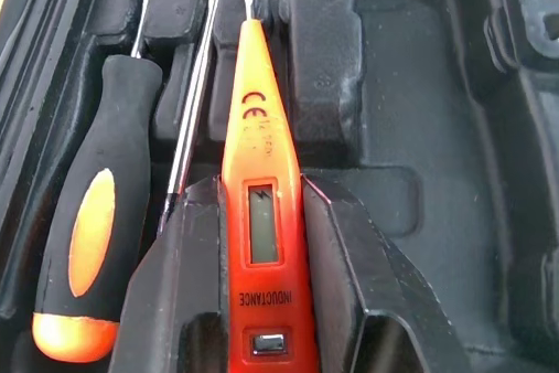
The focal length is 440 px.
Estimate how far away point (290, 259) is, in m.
0.081
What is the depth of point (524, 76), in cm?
10.3
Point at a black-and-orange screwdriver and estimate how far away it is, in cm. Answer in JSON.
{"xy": [99, 222], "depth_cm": 10.5}
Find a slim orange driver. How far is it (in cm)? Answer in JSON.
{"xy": [254, 89], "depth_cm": 9.9}
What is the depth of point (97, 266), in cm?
10.1
